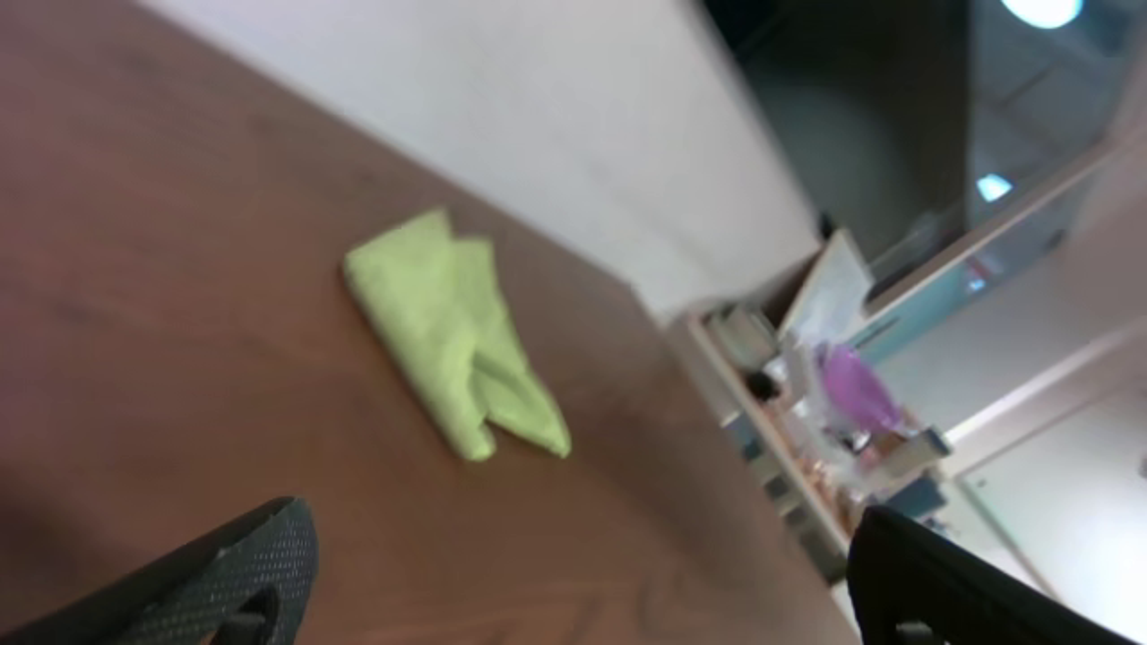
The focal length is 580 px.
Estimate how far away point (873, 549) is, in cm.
8.8
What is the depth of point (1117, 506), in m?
2.52
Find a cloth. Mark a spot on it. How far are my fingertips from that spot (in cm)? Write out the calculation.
Where the fingertips would meet: at (573, 529), depth ≈ 9.5 cm
Cloth: at (420, 275), depth ≈ 46.7 cm
Forward = object depth − fingertip depth = 46.7 − 9.5 = 37.2 cm
Right of the fingertips ≈ -12.6 cm
Down from the fingertips ≈ -7.3 cm
Straight-line distance = √(forward² + right² + down²) = √(37.2² + (-12.6)² + (-7.3)²) = 39.9 cm
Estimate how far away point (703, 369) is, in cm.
136.7
